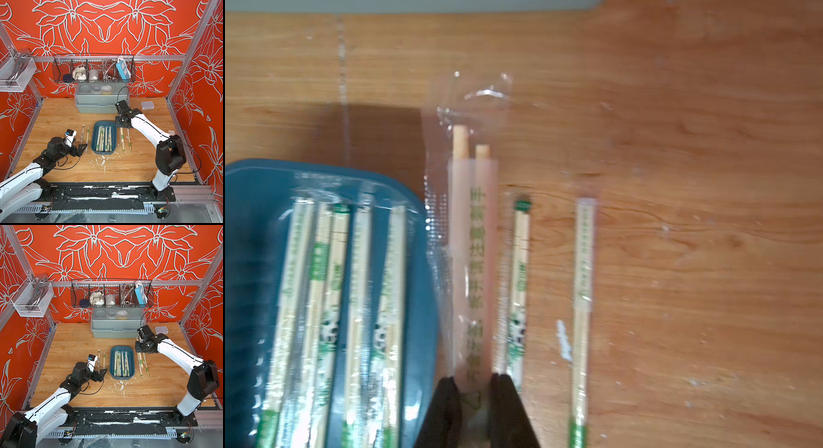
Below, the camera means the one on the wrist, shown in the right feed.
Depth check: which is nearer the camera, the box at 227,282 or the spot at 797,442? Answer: the box at 227,282
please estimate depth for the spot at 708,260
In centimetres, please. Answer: about 24.1cm
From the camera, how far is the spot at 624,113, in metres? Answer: about 0.239m
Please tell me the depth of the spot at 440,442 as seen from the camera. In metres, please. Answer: about 0.067m
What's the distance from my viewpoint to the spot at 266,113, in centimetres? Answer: about 22.3cm
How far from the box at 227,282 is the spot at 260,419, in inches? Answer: about 4.1in
